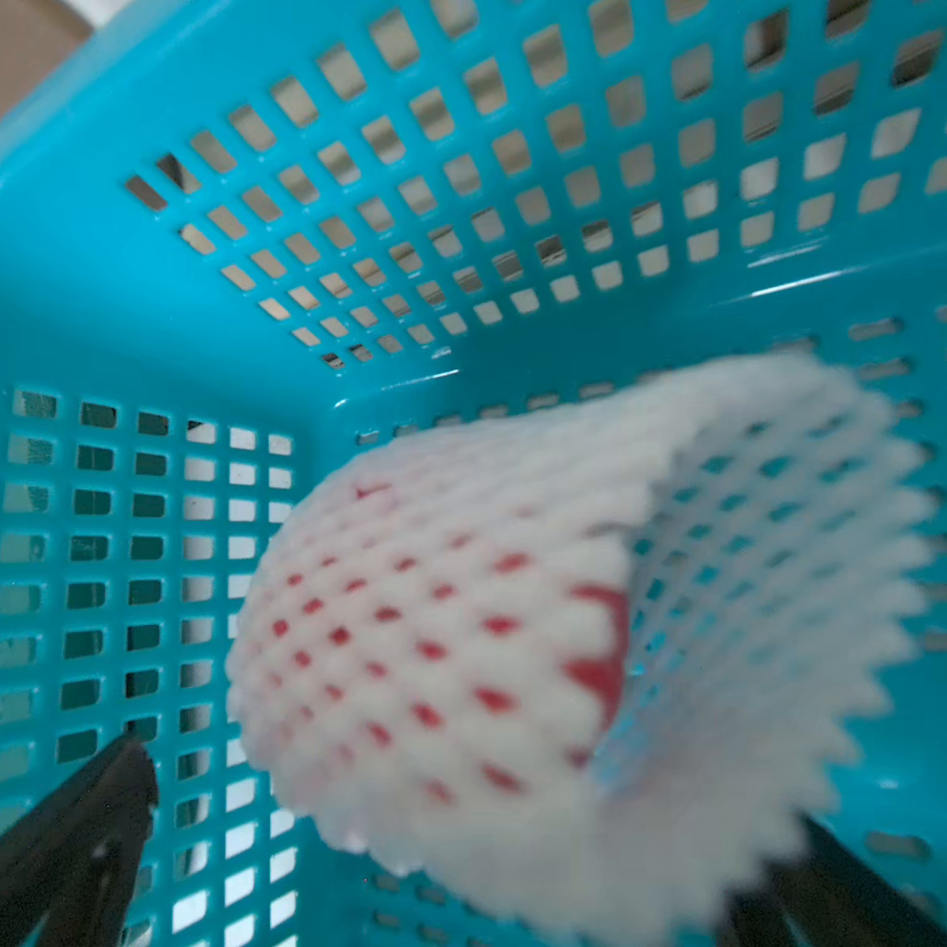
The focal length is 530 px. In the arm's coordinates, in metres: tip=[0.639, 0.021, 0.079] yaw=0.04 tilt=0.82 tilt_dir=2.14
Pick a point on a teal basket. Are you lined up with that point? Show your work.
Teal basket: pixel (95, 271)
Going straight down, the gripper lands at: (508, 708)
Offset right in the picture ≈ -0.073 m
Offset up in the picture ≈ 0.098 m
Picture right, in the arm's axes = (cos(yaw), sin(yaw)) = (cos(0.04), sin(0.04)) = (0.999, 0.040)
Picture up, in the arm's axes = (-sin(yaw), cos(yaw)) = (-0.040, 0.999)
Move = offset right · picture right + offset up · picture up = -0.073 · (0.999, 0.040) + 0.098 · (-0.040, 0.999) = (-0.077, 0.095) m
Goal = tip + move = (0.639, 0.021) + (-0.077, 0.095) = (0.562, 0.116) m
Length of the move = √((-0.077)² + 0.095²) = 0.122 m
Lined up (within 0.02 m)? 0.122 ≥ 0.02, so no
